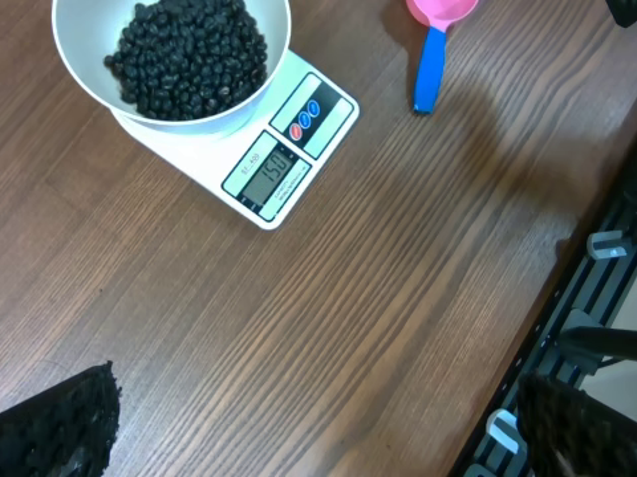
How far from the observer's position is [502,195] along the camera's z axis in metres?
0.437

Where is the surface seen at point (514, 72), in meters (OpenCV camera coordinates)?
(0.211, -0.180, 0.458)

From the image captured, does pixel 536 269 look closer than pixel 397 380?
No

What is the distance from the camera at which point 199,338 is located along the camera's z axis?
0.383 meters

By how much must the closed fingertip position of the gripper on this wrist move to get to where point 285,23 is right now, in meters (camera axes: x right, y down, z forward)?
(-0.026, -0.197, 0.230)

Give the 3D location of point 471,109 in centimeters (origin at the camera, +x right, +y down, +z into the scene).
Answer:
(16.0, -13.5, 44.6)

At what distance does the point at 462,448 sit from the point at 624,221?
0.278m

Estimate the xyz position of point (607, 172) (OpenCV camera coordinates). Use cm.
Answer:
(31.3, -7.1, 45.7)

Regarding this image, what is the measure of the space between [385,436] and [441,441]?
54 mm

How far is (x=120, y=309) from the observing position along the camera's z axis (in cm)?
37.8

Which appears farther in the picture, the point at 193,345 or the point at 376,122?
the point at 376,122

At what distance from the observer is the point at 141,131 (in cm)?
38.1

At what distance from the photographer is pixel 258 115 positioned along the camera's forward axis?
391 mm

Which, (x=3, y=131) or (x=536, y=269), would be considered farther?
(x=536, y=269)

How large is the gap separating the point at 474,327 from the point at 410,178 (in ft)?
0.524

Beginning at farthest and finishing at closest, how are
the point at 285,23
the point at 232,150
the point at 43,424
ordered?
the point at 232,150 > the point at 285,23 > the point at 43,424

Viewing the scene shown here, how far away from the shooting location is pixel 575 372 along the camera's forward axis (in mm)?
402

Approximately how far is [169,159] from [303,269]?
0.154 metres

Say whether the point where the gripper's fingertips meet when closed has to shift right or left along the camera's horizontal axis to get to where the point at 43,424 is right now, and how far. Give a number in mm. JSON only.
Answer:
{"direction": "left", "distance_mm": 47}

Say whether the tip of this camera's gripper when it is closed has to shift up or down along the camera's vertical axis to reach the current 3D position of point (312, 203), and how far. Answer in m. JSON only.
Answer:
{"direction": "up", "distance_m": 0.067}

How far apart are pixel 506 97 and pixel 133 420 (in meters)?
0.479

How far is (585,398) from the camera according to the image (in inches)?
3.06

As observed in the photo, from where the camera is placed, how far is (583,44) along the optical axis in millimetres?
474

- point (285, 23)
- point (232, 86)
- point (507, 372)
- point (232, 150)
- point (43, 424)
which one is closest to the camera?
point (43, 424)

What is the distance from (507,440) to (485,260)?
0.544 ft

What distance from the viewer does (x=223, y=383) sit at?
0.380 metres

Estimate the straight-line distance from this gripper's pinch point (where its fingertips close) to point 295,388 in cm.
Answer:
31.0
